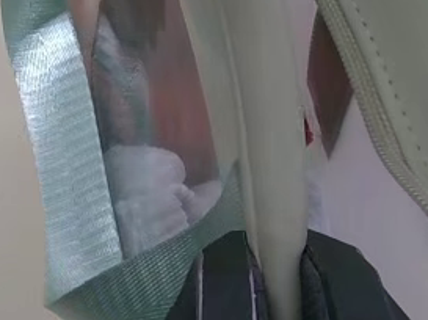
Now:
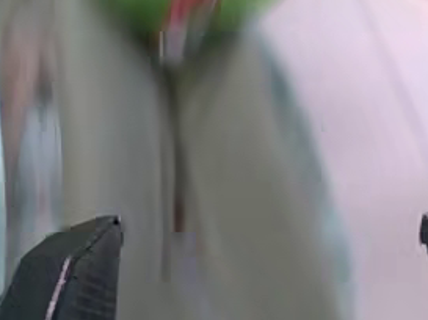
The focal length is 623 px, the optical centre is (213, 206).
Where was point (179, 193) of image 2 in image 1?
hidden
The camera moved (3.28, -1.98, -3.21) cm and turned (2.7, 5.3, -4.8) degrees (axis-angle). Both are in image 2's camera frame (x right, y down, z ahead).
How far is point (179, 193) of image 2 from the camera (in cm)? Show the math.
In image 1: hidden, so can't triangulate
Depth by eye ~ 17.2 cm
